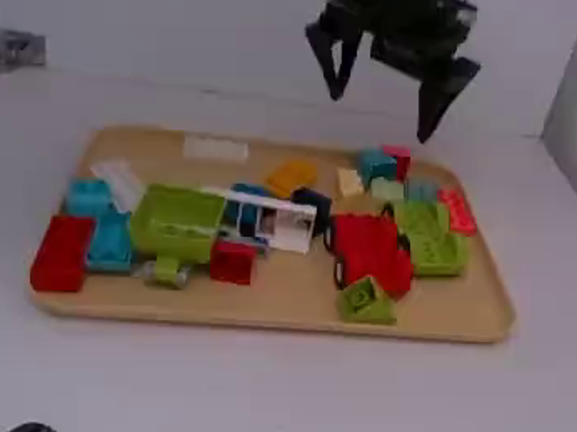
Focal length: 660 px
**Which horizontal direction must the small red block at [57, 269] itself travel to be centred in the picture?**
Right.

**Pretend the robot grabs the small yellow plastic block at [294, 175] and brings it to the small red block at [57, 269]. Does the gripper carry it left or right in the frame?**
Left.

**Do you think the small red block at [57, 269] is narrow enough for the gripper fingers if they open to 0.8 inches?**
No.

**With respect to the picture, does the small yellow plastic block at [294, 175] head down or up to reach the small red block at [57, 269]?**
Down.

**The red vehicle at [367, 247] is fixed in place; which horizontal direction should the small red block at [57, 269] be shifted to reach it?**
Right.

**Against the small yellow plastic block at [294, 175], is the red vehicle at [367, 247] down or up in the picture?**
Down.

